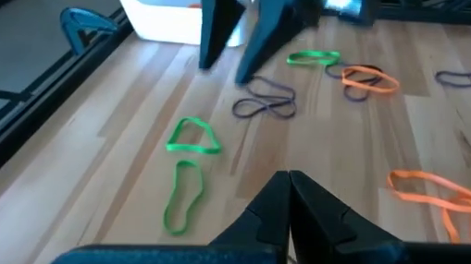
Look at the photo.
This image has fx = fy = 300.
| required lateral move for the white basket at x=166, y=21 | Left. |
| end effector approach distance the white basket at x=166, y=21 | 360 millimetres. |
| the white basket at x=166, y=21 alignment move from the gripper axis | 152 millimetres left; 61 millimetres up. |
